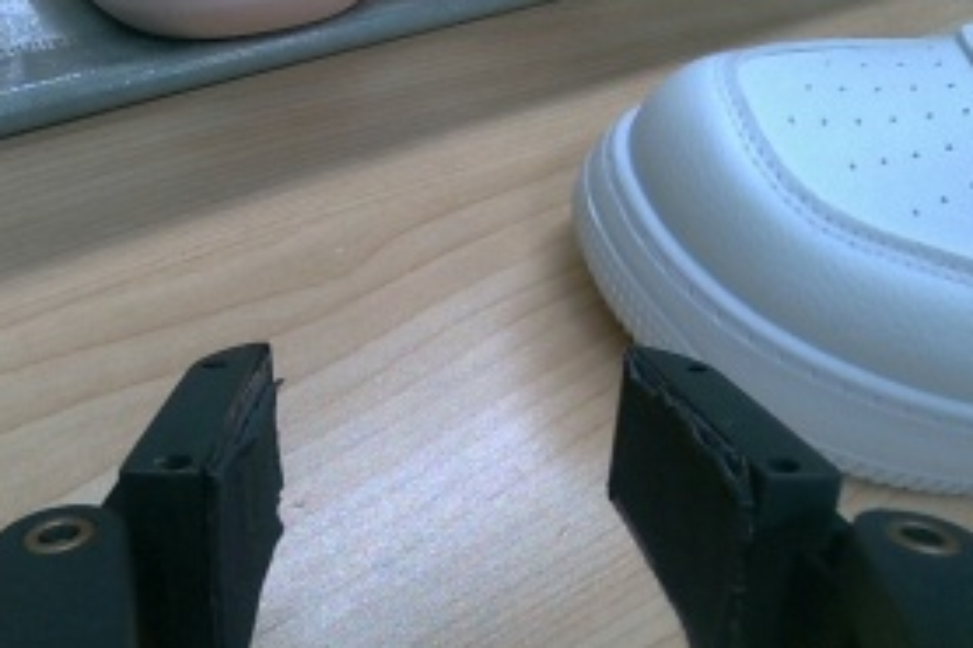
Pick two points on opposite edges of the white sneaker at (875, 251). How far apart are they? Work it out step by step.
Actual span ≈ 10.1 cm
Edge pixels: (848, 43), (906, 484)
Span in the image = √((906 − 848)² + (484 − 43)²) = 445 px
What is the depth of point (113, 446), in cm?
15.3
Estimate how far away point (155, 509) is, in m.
0.08
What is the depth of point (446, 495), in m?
0.16
